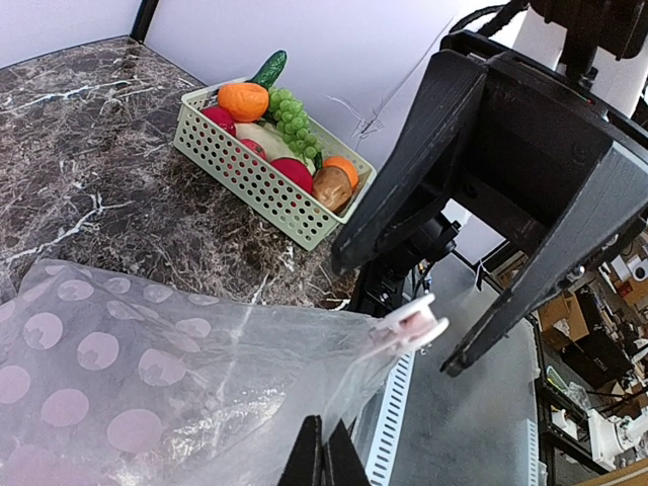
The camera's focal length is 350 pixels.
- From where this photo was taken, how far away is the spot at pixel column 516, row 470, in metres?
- 0.441 metres
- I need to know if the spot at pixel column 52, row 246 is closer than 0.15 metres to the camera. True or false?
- false
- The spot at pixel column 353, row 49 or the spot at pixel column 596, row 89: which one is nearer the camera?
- the spot at pixel column 596, row 89
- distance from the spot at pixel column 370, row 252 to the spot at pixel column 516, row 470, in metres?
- 0.613 metres
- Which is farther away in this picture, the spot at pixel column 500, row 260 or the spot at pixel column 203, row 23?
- the spot at pixel column 500, row 260
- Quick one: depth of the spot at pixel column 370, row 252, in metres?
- 0.103 metres
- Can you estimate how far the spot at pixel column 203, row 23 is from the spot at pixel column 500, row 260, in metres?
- 0.871 metres
